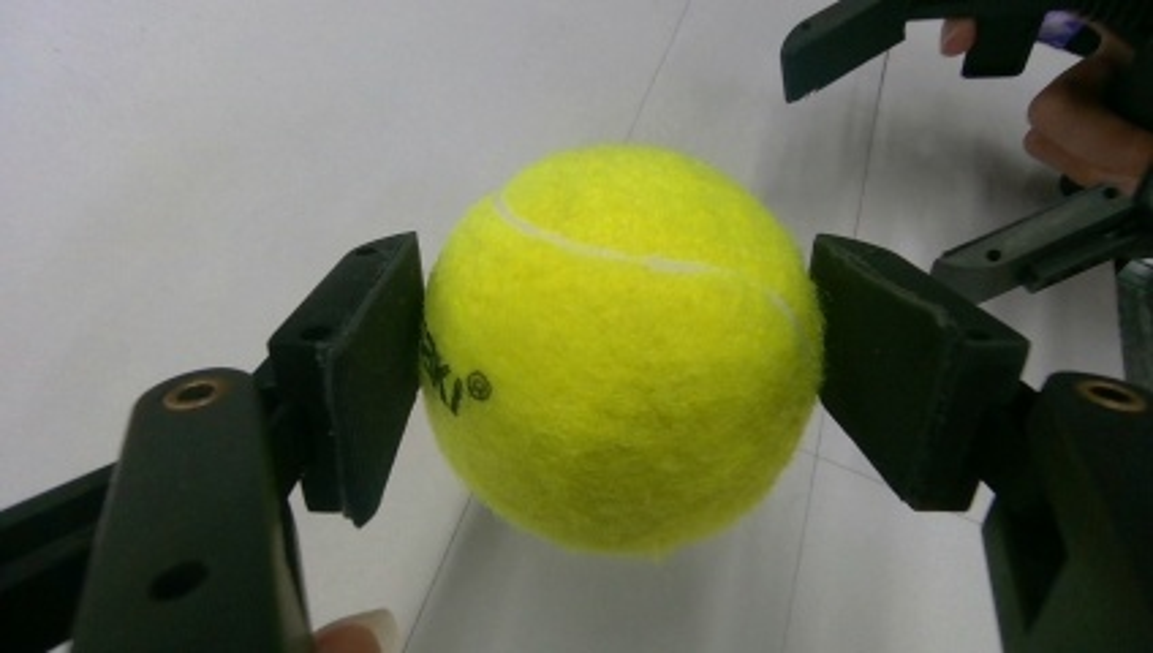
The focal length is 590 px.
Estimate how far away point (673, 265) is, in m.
0.068
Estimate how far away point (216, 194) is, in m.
0.185
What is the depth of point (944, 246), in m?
0.230
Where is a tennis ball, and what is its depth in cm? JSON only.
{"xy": [621, 338], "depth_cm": 6.5}
